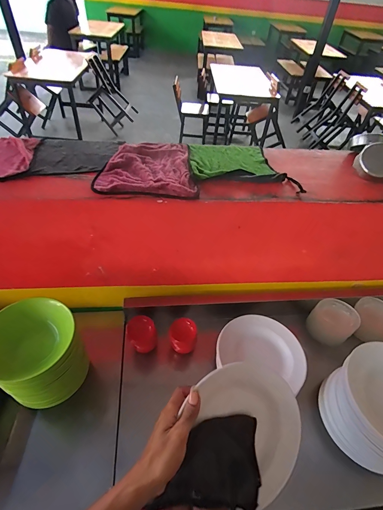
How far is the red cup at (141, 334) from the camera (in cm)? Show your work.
Edges: (142, 315), (142, 354)
Physical span ≈ 10.6 cm
Apparent span = 354 - 315 = 39 px
Focal length ≈ 280 px
Distance = focal length × physical span / apparent span = 280 × 10.6 / 39 = 76.1 cm
